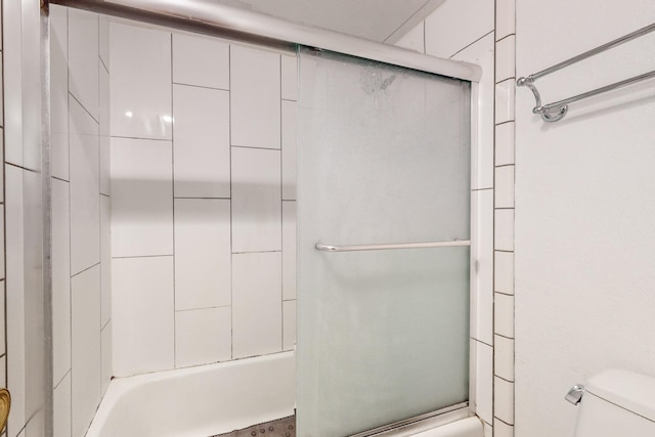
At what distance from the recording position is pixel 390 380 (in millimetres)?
1032

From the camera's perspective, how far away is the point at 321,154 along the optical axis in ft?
2.99

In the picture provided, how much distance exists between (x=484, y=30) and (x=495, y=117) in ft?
0.99

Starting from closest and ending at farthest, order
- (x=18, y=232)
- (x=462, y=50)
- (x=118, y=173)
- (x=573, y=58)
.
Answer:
1. (x=18, y=232)
2. (x=573, y=58)
3. (x=462, y=50)
4. (x=118, y=173)

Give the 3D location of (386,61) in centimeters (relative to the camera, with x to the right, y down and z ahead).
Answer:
(18, -48, 98)

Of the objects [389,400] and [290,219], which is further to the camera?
[290,219]

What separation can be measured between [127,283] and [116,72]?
36.7 inches

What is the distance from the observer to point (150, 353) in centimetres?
145

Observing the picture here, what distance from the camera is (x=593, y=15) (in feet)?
2.61

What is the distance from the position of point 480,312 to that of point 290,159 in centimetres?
115

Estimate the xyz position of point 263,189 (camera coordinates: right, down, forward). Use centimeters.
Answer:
(-33, -15, 165)

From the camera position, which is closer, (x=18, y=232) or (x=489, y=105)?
(x=18, y=232)

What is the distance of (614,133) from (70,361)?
1.57 metres

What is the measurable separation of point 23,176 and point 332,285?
2.49ft

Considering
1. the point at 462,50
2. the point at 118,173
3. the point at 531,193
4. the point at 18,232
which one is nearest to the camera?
the point at 18,232

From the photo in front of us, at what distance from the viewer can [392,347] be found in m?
1.03

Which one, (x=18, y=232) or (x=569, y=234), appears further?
(x=569, y=234)

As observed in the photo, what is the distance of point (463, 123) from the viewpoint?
114cm

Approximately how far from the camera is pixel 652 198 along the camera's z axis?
695mm

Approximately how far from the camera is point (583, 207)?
0.82 meters

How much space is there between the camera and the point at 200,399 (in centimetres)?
149

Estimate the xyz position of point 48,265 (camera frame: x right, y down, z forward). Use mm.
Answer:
(-655, 110, 748)

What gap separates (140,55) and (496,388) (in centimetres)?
193
